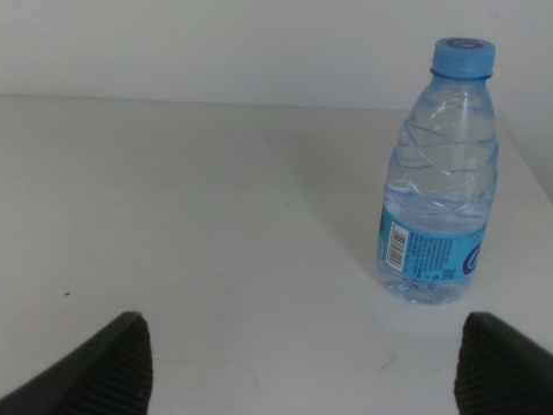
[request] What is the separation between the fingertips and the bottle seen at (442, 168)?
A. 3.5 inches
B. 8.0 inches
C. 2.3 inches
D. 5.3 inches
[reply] B.
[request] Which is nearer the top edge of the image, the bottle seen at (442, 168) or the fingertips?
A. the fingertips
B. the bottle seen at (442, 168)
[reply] B.
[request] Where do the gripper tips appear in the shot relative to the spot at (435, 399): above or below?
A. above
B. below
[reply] A.
